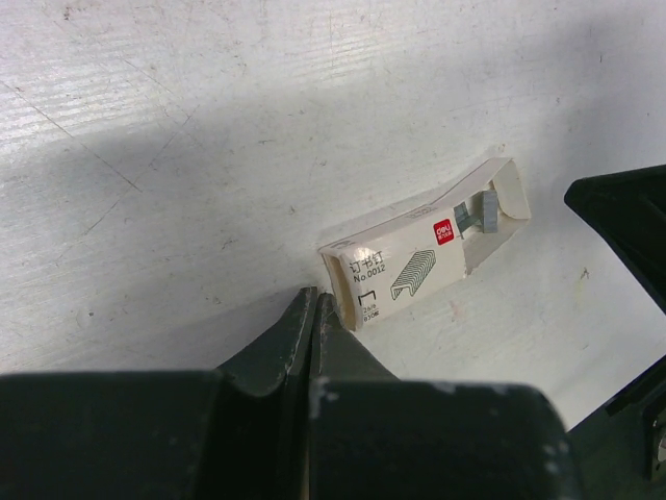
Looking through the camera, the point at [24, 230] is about 108 mm away.
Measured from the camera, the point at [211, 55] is 121 mm away.
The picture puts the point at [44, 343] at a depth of 115 mm.
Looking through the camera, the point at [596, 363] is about 263 mm away.
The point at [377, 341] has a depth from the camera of 172 mm.
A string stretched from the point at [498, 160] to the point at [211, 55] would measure 127 mm.
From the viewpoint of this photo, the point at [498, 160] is 181 mm away.
